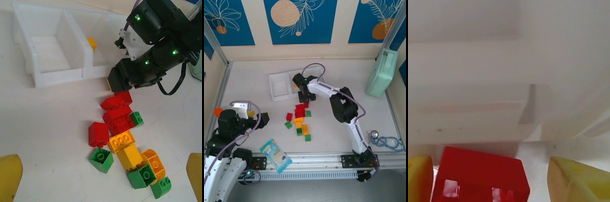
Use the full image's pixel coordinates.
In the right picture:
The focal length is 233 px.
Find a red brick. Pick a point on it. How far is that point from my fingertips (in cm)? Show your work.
Where the fingertips would meet: pixel (491, 166), depth ≈ 9.4 cm
Red brick: pixel (478, 190), depth ≈ 8.0 cm
Ahead = object depth − fingertip depth = 8.0 − 9.4 = -1.4 cm
Right of the fingertips ≈ -0.5 cm
Down from the fingertips ≈ 0.3 cm
Distance = √(ahead² + right² + down²) = √((-1.4)² + (-0.5)² + 0.3²) = 1.5 cm
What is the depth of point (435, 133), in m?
0.094
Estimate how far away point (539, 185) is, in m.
0.102
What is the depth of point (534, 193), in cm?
10.3
